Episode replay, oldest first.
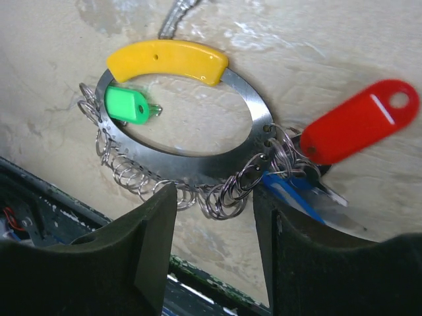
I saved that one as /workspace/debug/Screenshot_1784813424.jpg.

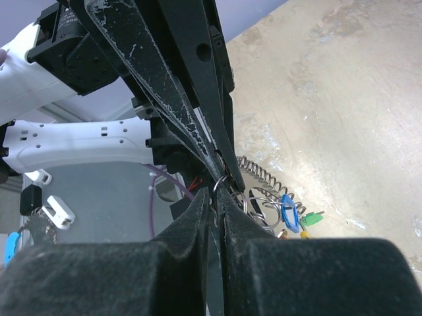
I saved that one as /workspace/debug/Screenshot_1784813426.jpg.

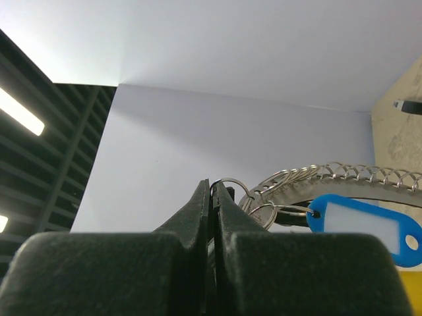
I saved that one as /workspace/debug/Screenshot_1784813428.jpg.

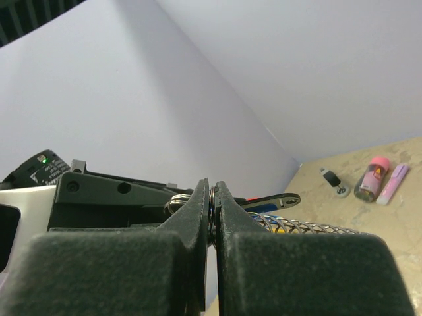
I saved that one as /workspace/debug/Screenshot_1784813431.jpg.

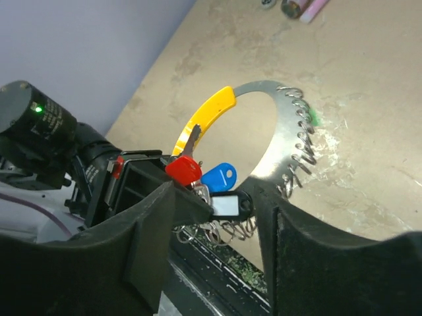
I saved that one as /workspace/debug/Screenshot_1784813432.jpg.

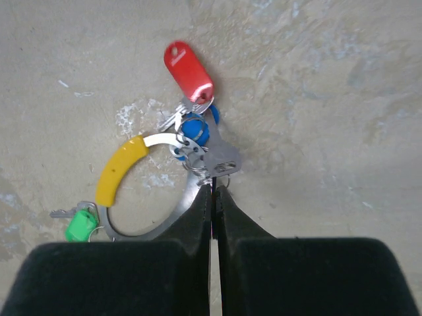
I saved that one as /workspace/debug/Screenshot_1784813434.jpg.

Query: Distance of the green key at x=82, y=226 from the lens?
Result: 0.240 m
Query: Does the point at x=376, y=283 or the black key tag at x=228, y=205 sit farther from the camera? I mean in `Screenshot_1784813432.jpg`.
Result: The black key tag at x=228, y=205
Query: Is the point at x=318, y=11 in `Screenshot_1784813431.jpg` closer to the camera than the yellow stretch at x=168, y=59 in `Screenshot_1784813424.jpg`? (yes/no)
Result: No
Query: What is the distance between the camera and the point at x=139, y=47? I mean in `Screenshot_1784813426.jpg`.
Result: 0.127 m
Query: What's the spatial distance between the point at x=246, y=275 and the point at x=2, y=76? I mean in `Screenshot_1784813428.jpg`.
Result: 2.257 m
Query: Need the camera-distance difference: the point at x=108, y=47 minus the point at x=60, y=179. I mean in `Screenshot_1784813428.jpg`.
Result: -1.537 m
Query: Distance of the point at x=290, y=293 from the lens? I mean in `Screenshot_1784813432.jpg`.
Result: 0.085 m
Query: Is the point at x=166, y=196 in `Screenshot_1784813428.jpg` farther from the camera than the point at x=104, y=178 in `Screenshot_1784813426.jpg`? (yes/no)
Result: Yes
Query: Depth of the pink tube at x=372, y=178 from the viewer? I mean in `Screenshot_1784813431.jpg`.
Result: 0.607 m
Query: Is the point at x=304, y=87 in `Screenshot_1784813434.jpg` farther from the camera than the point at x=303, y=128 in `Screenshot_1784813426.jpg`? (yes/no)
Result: No
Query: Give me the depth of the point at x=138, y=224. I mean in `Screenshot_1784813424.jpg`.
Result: 0.087 m
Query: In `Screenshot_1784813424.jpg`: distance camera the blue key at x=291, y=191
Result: 0.137 m
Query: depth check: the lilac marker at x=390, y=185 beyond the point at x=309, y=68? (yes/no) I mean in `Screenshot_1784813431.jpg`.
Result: No
